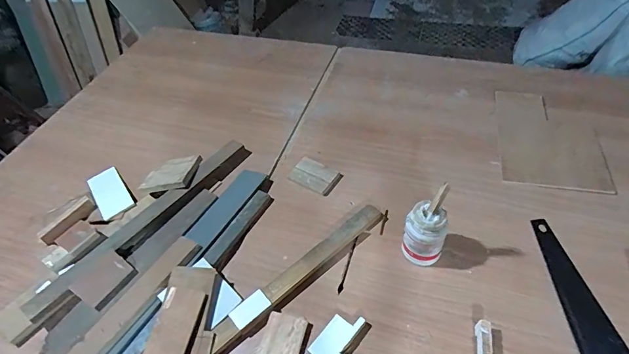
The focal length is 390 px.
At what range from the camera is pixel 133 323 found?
741mm

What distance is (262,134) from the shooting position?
1.105 m

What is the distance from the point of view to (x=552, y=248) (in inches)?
31.34

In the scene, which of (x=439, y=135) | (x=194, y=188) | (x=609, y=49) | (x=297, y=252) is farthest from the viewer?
(x=609, y=49)

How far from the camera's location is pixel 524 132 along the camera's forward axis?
1.009m

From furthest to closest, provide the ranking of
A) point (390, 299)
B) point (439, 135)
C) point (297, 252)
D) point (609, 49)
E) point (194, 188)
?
1. point (609, 49)
2. point (439, 135)
3. point (194, 188)
4. point (297, 252)
5. point (390, 299)

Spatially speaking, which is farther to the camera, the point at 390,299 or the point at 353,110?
the point at 353,110

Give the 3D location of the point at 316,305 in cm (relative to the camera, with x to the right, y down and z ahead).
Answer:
(0.3, 25.0, 76.1)

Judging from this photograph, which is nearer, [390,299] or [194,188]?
[390,299]

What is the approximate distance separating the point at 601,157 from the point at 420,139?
0.420 m

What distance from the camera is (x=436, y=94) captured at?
3.723 ft

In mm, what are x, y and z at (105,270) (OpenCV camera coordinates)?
(-440, 196, 819)

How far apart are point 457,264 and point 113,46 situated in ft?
6.286

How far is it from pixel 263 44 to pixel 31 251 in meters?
0.921

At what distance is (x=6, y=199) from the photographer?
108.2cm

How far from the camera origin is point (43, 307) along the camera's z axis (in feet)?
2.505

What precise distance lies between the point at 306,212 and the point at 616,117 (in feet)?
2.829

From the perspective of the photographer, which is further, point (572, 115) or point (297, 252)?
point (572, 115)

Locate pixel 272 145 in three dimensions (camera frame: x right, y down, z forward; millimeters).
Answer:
(-113, -84, 1053)

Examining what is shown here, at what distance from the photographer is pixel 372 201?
0.908 metres

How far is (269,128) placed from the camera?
111.7 cm

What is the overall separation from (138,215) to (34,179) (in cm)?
47.7

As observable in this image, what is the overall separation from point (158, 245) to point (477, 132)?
84.5 centimetres
